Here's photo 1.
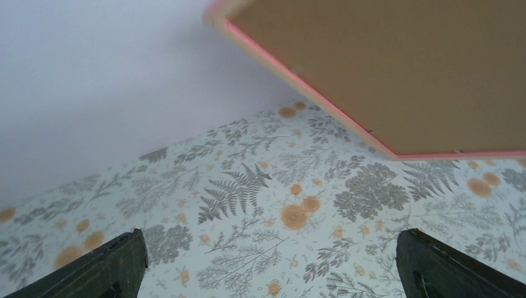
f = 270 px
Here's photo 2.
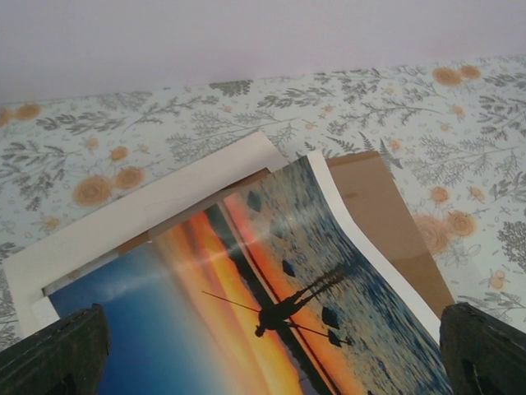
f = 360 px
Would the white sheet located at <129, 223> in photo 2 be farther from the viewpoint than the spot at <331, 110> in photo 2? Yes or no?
no
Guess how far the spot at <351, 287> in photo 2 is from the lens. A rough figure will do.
It's 33 cm away.
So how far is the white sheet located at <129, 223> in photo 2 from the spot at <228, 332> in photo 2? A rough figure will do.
15 cm or so.
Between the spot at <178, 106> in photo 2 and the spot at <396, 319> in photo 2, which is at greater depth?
The spot at <178, 106> in photo 2 lies farther out.
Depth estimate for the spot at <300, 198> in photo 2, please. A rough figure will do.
Depth: 36 cm.
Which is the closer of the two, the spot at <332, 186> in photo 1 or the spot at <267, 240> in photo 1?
The spot at <267, 240> in photo 1 is closer to the camera.
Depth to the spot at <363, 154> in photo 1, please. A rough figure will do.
The camera is 56 cm from the spot at <363, 154> in photo 1.
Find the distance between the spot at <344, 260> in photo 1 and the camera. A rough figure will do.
Around 42 cm.
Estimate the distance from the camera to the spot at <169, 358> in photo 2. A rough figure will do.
The camera is 30 cm from the spot at <169, 358> in photo 2.
